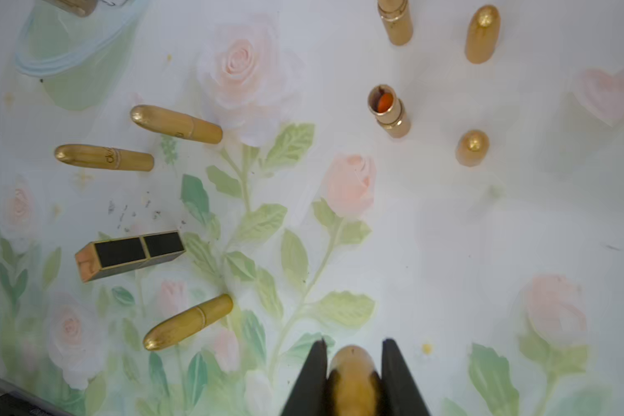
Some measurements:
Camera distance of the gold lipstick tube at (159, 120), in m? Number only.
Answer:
0.208
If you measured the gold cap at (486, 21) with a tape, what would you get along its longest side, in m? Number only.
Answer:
0.037
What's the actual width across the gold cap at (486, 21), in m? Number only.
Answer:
0.018
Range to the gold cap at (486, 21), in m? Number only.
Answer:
0.160
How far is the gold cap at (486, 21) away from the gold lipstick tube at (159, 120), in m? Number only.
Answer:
0.230
